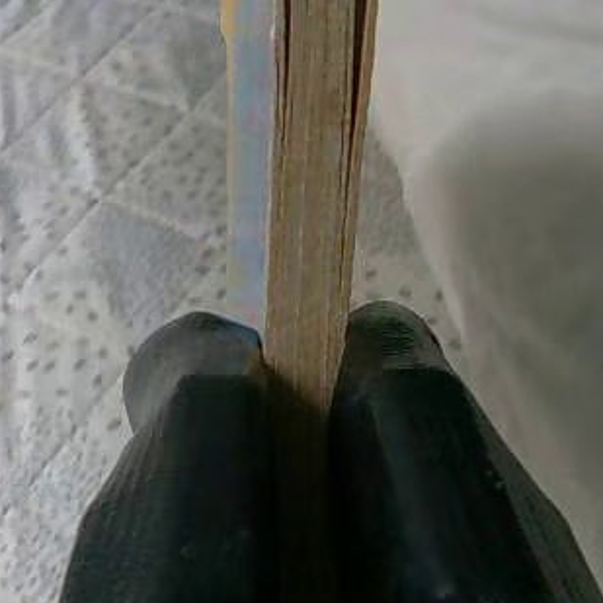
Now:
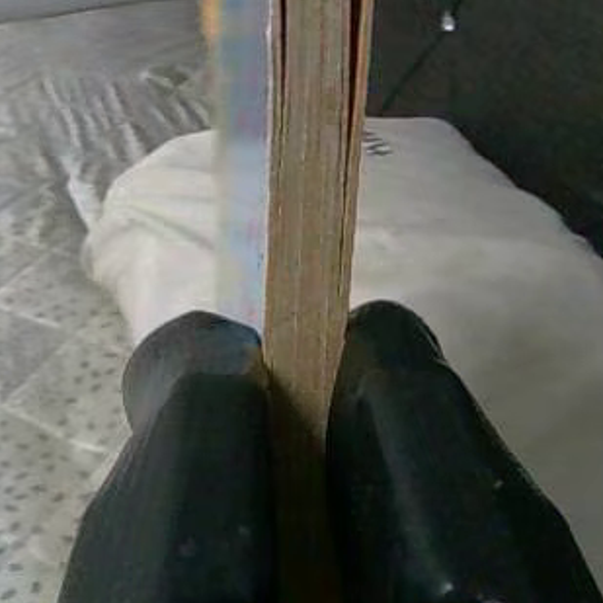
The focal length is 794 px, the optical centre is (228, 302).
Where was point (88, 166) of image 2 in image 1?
out of view
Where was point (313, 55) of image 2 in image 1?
moved
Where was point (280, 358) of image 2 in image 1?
moved
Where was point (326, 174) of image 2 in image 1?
moved
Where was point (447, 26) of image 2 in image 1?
out of view
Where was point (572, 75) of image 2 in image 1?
out of view
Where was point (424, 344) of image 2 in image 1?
on the gripper
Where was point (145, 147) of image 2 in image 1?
out of view
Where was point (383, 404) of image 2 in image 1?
on the gripper
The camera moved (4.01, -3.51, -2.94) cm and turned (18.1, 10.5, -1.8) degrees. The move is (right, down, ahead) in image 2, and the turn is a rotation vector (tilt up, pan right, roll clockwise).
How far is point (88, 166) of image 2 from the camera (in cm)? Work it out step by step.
Same point in image 1: out of view, so can't triangulate
Depth ≈ 90.0 cm
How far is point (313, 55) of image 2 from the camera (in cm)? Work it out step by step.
Same point in image 1: it moved, so can't triangulate
Depth ≈ 7.9 cm
